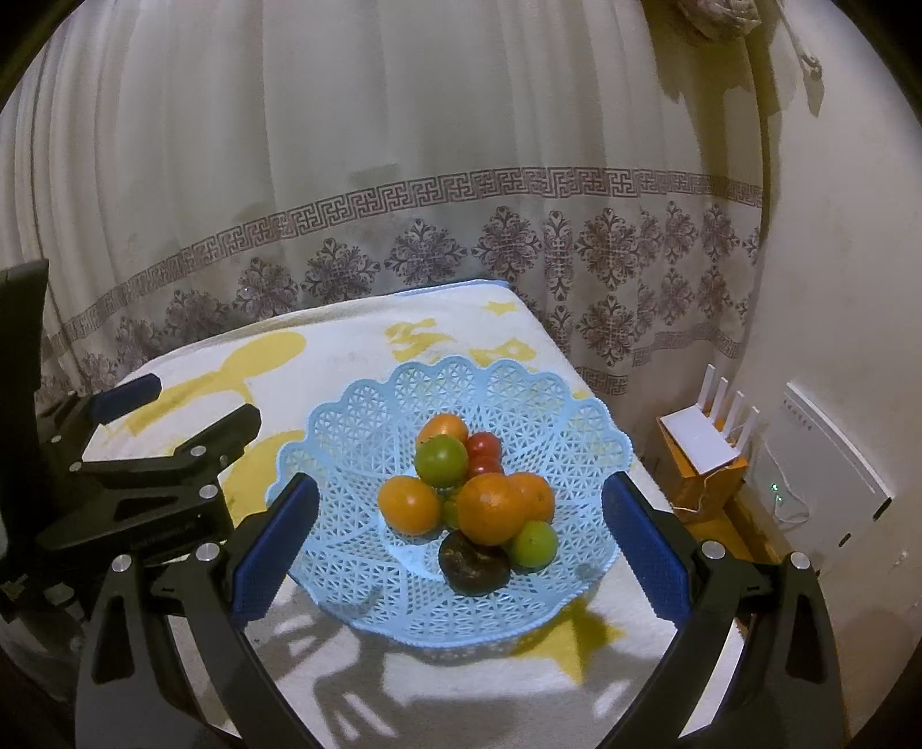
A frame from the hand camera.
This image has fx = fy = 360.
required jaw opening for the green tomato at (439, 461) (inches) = 1.3
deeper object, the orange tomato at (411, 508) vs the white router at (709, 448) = white router
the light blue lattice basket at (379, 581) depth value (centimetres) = 17.5
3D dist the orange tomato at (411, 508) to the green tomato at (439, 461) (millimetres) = 34
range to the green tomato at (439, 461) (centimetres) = 21.1
